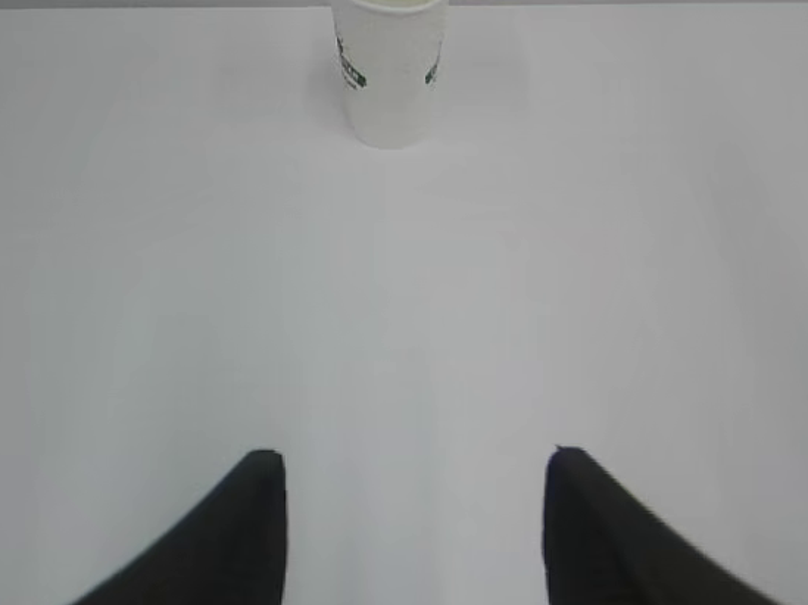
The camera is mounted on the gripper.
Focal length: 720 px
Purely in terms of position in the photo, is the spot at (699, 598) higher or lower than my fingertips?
lower
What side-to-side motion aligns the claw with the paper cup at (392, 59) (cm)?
1.1 cm left
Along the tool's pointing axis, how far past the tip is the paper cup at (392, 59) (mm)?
370 mm
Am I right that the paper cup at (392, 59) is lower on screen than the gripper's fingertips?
no
